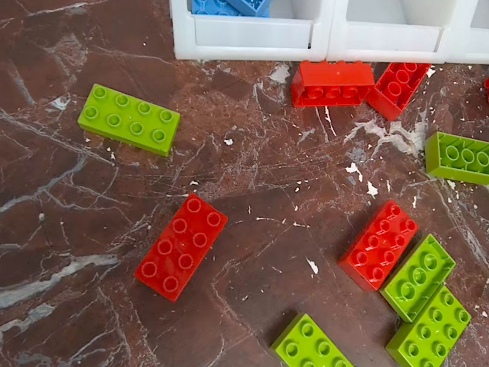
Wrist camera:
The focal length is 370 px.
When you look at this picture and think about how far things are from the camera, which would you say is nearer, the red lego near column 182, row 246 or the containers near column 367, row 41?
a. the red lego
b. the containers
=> a
